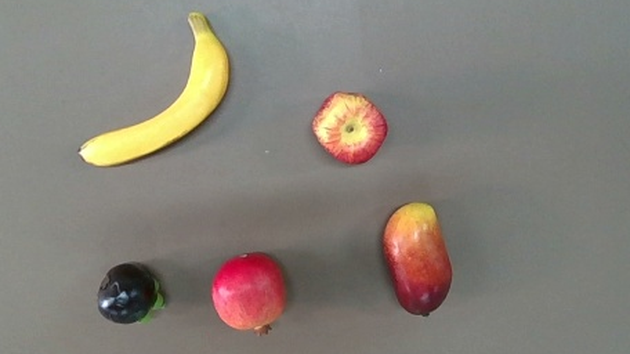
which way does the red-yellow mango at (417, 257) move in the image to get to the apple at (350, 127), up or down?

up

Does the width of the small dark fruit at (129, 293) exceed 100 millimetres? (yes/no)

no

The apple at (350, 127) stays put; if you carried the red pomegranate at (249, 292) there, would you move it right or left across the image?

right

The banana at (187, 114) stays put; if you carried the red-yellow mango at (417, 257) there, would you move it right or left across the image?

left

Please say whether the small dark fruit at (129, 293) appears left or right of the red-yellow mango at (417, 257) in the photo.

left

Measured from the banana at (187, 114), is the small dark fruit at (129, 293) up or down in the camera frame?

down

